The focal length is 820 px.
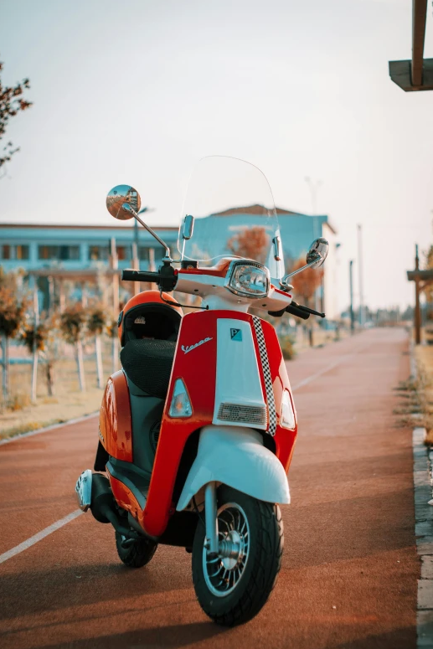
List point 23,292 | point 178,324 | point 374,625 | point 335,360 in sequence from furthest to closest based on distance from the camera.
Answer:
point 335,360
point 23,292
point 178,324
point 374,625

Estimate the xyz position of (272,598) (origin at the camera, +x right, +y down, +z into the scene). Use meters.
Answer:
(0.30, 1.47, 4.43)

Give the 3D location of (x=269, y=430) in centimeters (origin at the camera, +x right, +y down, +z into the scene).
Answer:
(26, 52, 406)

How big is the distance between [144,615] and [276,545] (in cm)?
97

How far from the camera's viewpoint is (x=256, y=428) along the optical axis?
13.2ft

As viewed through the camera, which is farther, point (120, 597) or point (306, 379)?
point (306, 379)

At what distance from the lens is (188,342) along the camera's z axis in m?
4.17

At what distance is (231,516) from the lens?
12.9 feet

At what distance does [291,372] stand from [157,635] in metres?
20.2

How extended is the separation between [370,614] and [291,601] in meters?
0.44

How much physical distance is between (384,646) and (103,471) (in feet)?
7.36

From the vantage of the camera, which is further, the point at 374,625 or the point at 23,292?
the point at 23,292

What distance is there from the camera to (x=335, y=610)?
422 centimetres

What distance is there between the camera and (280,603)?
4340 millimetres

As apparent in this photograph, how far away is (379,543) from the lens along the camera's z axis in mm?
5520

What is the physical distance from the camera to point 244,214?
5125mm

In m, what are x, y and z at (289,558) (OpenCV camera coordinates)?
(0.46, 1.49, 5.23)

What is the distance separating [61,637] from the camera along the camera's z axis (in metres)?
3.92

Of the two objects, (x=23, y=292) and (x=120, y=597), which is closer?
(x=120, y=597)

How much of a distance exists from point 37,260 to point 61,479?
73.7 meters

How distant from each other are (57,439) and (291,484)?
14.4ft

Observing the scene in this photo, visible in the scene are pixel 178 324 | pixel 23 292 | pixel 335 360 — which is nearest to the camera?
pixel 178 324

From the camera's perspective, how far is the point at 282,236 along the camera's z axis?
572 cm
